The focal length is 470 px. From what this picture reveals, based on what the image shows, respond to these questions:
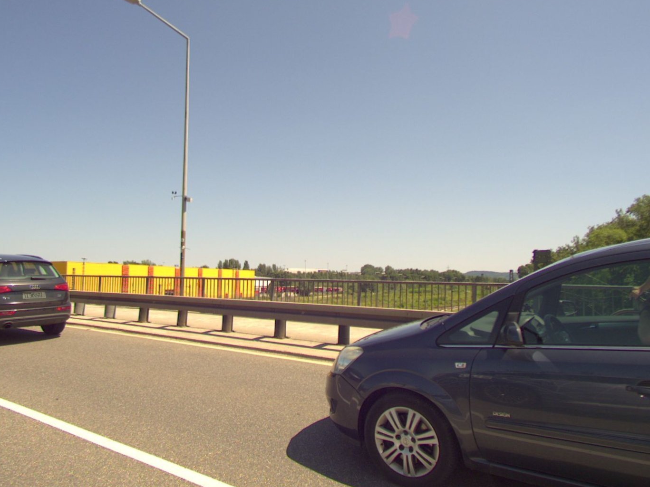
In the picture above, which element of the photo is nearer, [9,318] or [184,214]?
[9,318]

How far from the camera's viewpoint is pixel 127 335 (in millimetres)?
9370

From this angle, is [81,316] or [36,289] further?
[81,316]

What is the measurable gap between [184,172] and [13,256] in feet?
22.0

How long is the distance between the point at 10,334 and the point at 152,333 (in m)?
2.55

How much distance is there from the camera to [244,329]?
9770mm

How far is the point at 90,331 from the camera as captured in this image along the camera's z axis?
9888mm

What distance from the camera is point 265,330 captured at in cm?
992

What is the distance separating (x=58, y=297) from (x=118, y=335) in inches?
65.7

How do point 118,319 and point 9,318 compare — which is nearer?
point 9,318

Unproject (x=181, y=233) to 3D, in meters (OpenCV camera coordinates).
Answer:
(-4.42, -0.33, 14.21)

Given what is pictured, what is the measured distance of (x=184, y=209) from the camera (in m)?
14.3

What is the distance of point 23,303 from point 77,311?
89cm

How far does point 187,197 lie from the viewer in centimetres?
1456

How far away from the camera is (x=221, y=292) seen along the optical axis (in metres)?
13.0

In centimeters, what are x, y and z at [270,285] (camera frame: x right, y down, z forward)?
(-140, 104, 1195)

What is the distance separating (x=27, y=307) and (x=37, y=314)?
7.6 inches

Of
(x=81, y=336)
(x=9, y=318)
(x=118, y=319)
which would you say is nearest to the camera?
(x=9, y=318)

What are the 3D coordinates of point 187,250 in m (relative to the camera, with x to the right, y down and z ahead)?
(-4.23, 0.20, 14.18)

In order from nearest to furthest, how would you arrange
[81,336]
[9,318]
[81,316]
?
[9,318], [81,316], [81,336]

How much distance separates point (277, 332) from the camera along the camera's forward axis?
9417 millimetres

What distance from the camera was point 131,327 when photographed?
32.5 ft

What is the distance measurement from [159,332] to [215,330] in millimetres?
1180
